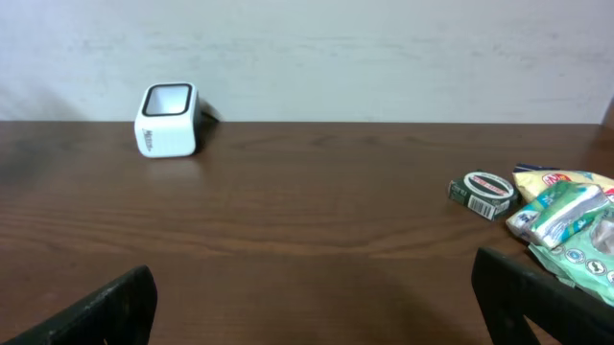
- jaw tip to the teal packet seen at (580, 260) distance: 30.4 centimetres.
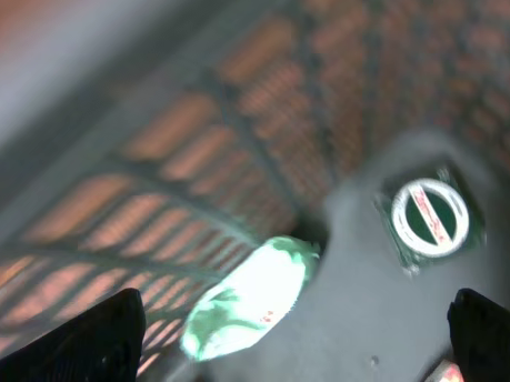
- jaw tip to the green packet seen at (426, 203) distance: 20.6 centimetres.
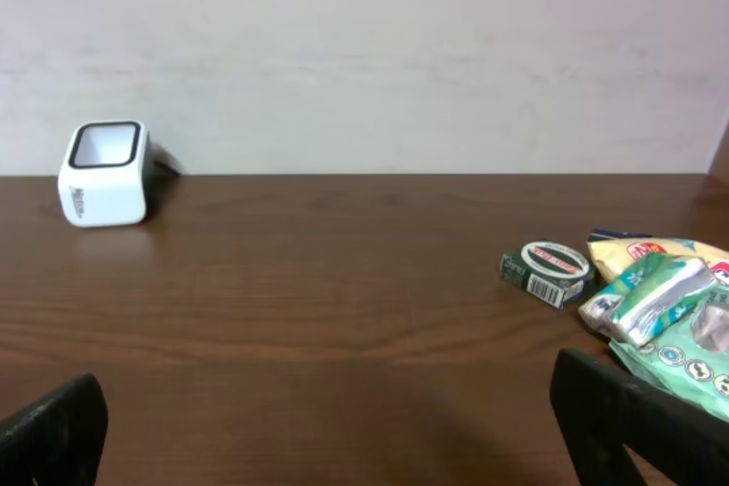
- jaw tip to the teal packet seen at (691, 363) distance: 30.2 centimetres.
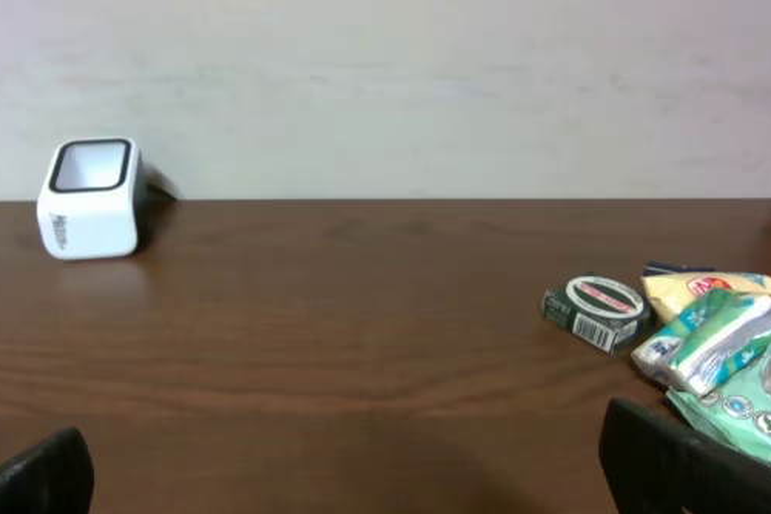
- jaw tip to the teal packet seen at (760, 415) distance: 30.2 centimetres.
